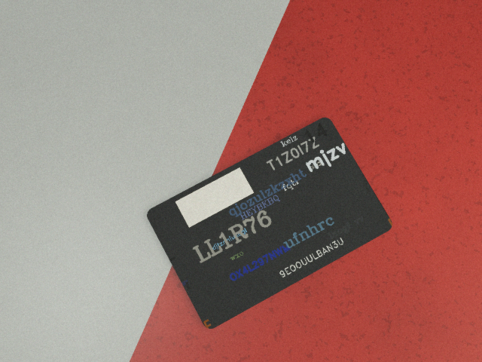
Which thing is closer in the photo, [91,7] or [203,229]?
[203,229]

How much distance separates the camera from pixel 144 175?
11.59 inches

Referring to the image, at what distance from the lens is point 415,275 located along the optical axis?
0.941 ft

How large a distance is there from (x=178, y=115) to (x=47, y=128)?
0.055 m

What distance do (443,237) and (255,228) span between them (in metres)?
0.076

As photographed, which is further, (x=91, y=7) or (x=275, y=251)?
(x=91, y=7)

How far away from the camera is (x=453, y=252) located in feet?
0.949

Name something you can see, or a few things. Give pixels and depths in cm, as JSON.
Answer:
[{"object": "card", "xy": [268, 222], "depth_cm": 29.0}]

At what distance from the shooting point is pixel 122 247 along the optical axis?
288 millimetres

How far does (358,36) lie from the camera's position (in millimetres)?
309

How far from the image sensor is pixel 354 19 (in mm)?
311

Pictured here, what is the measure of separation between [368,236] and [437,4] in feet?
0.354

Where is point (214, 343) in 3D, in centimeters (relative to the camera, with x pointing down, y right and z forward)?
(6.3, -1.0, 28.0)

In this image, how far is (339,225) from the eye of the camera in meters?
0.290

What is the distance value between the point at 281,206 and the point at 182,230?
4.1 centimetres

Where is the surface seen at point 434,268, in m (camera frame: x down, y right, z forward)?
(0.035, 0.078, 0.288)

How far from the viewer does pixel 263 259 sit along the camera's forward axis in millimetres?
286

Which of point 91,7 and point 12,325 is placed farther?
point 91,7
